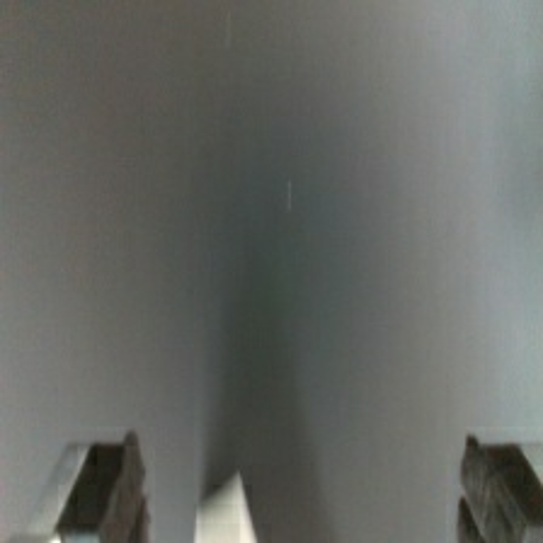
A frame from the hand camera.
(1) What is the distance between the camera and point 323,47? I need it in cm. Return JSON.
Solution: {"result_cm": 15.9}
(2) What is the distance between the camera and point 49,391? I need it in cm. Return JSON.
Solution: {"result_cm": 16.9}
(3) What is the distance between the camera and point 529,345? I need it in cm. Return JSON.
Solution: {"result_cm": 18.5}
(4) What is the distance between the camera and point 294,144? I need it in cm. Return JSON.
Solution: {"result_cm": 16.4}
(5) What is the distance between the camera and point 192,364? I need it in cm. Return JSON.
Solution: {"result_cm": 17.2}
(6) What is the distance between the camera and point 413,37? I need it in cm. Return JSON.
Solution: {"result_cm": 16.2}
(7) How far does point 464,425 lie from the point of view of this shot? I need it in cm. Return JSON.
Solution: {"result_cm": 18.7}
(8) Could you work out the distance between point 192,364 and point 49,391? I need it in cm. Return JSON.
Solution: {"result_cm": 6.2}
